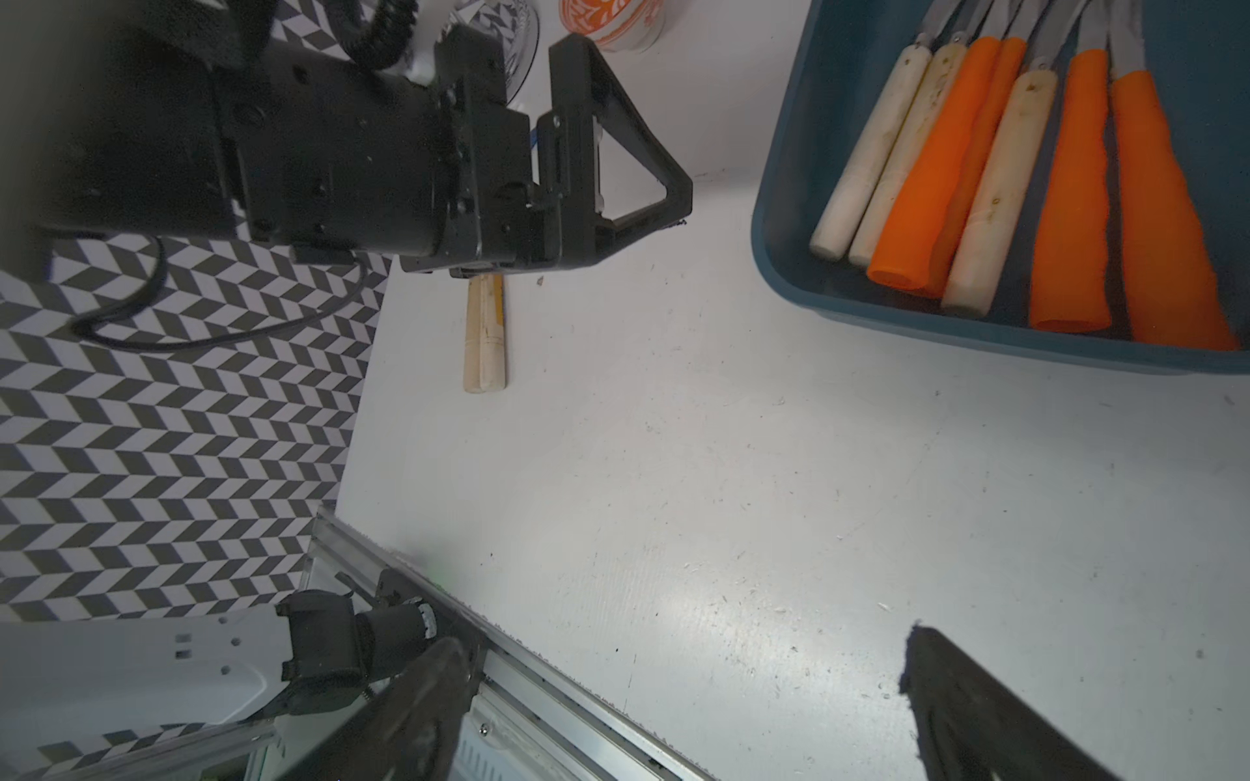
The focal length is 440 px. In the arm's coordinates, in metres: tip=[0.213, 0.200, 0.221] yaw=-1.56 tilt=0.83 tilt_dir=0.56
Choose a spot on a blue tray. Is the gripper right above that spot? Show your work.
Blue tray: pixel (857, 34)
Going straight down, the gripper lands at: (819, 557)
Error right in the picture: about 0.053 m
Error up in the picture: about 0.308 m
Picture right, in the arm's axes = (cos(yaw), sin(yaw)) = (cos(-1.56), sin(-1.56)) = (0.011, -1.000)
Picture up, in the arm's axes = (-sin(yaw), cos(yaw)) = (1.000, 0.011)
Move = error right * picture right + error up * picture up = 0.053 * (0.011, -1.000) + 0.308 * (1.000, 0.011) = (0.309, -0.050) m
Target = tip + move = (0.213, 0.200) + (0.309, -0.050) = (0.522, 0.150) m
Distance to move = sqrt(0.309^2 + (-0.050)^2) = 0.313 m
Lined up (within 0.02 m)? 0.313 >= 0.02, so no
